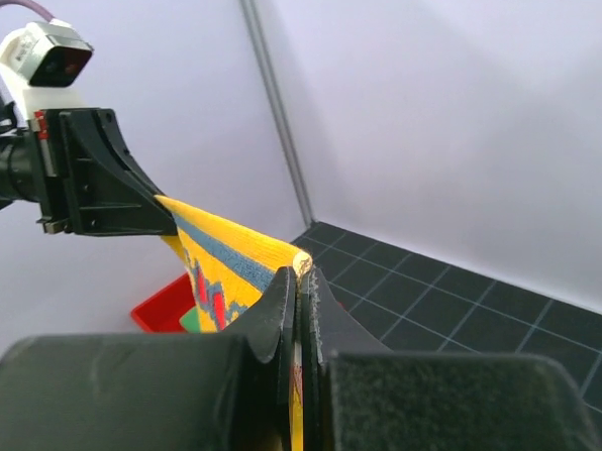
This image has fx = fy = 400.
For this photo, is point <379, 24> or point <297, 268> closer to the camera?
Between point <379, 24> and point <297, 268>, the lens is nearest to point <297, 268>.
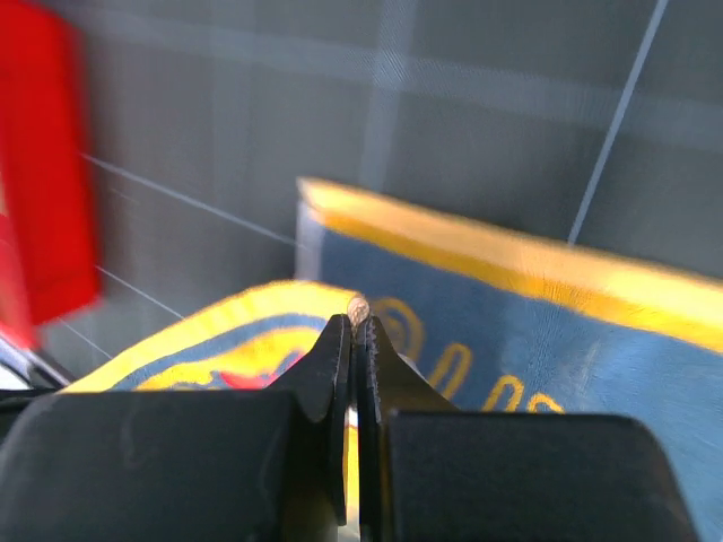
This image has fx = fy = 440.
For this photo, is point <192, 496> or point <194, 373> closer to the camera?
Between point <192, 496> and point <194, 373>, the lens is nearest to point <192, 496>.
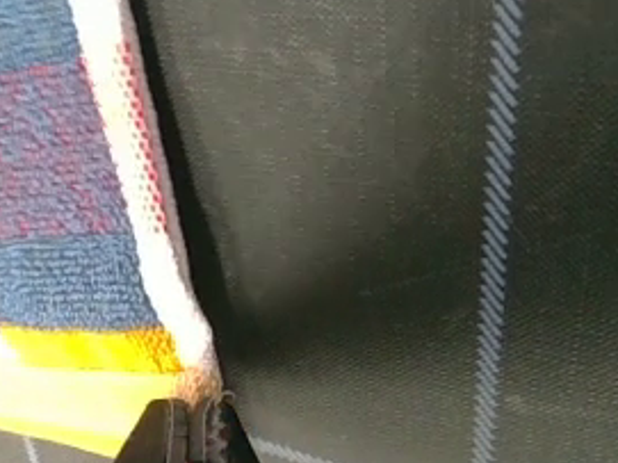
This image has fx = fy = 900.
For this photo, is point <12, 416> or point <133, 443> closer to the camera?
Between point <12, 416> and point <133, 443>, the lens is nearest to point <133, 443>.
